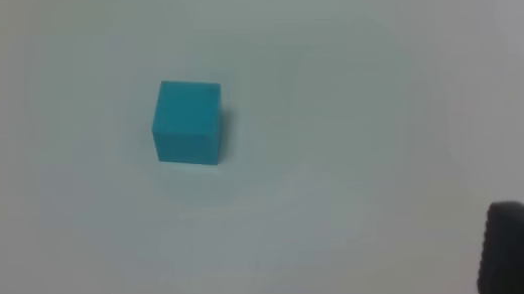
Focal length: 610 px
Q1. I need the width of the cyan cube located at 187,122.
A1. 0.042 m

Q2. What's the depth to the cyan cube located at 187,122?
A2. 0.385 m

